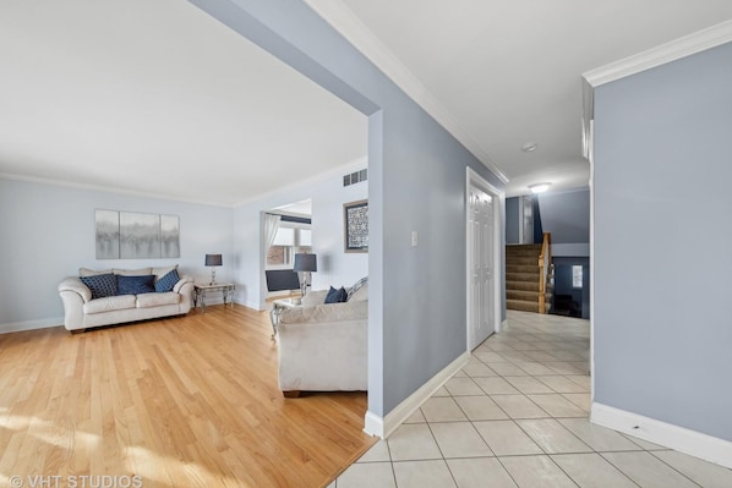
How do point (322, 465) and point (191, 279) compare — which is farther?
point (191, 279)

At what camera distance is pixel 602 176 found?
1868 mm

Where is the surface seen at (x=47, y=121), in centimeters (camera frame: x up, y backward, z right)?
(112, -239, -293)

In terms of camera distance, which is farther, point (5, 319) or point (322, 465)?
point (5, 319)

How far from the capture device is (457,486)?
4.37 ft

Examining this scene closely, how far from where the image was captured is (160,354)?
3054 mm

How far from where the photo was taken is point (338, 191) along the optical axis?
13.0ft

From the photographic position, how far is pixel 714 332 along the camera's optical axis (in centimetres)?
154

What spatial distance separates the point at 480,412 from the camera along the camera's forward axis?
6.45 ft

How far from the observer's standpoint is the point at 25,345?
3308 millimetres

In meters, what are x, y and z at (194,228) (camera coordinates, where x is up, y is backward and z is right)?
(0.33, -5.69, -3.74)

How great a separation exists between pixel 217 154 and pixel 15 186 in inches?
142

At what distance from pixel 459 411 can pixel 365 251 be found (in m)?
2.08

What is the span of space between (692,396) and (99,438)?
3615 mm

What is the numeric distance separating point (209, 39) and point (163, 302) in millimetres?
4565

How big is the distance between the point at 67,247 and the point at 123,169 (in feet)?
6.72

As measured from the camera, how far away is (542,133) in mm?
2827

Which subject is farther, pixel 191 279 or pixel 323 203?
pixel 191 279

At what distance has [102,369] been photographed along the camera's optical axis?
2.63m

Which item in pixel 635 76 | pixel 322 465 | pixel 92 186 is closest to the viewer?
pixel 322 465

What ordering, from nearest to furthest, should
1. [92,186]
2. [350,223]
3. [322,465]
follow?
[322,465] < [350,223] < [92,186]

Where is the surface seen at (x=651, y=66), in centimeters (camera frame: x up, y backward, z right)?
(110, -173, 178)

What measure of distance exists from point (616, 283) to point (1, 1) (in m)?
3.72
